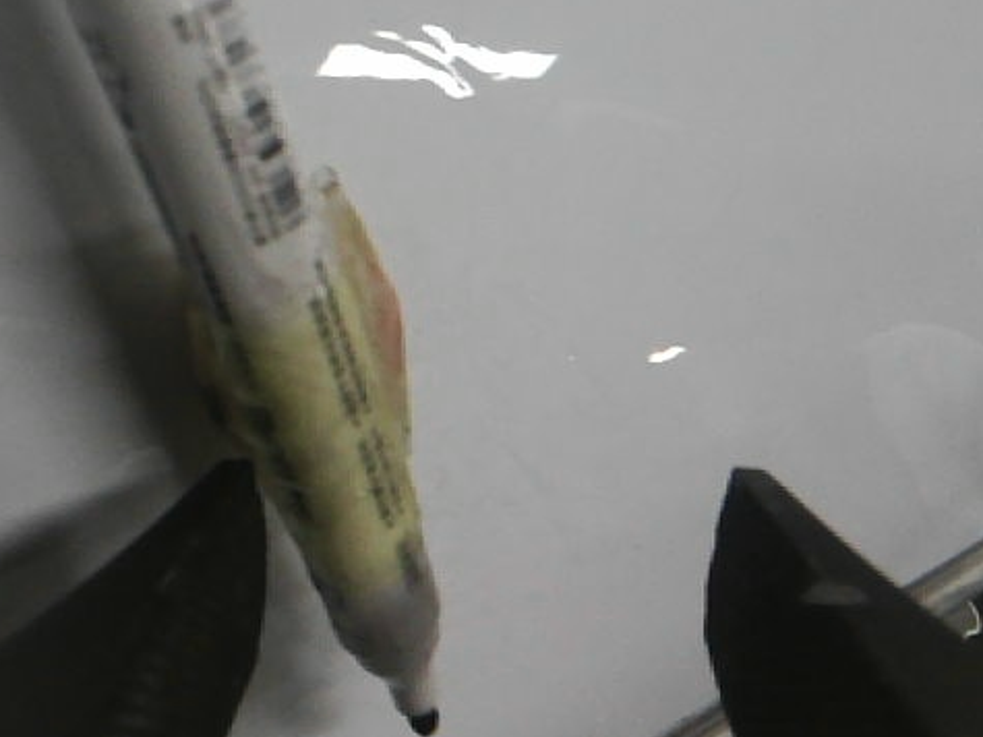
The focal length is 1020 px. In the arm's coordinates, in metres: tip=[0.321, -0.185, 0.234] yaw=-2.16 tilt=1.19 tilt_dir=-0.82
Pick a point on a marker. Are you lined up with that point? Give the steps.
Marker: at (290, 309)
Going straight down, the gripper lands at: (383, 622)
Error right in the picture ≈ -0.030 m
Error up in the picture ≈ 0.015 m
Picture right, in the arm's axes = (cos(yaw), sin(yaw)) = (cos(-2.16), sin(-2.16)) = (-0.556, -0.831)
Picture up, in the arm's axes = (-sin(yaw), cos(yaw)) = (0.831, -0.556)
Move = error right * picture right + error up * picture up = -0.030 * (-0.556, -0.831) + 0.015 * (0.831, -0.556) = (0.029, 0.017) m
Goal = tip + move = (0.321, -0.185) + (0.029, 0.017) = (0.350, -0.168) m
Length of the move = sqrt(0.029^2 + 0.017^2) = 0.034 m
Lined up (within 0.02 m)? 0.034 >= 0.02, so no
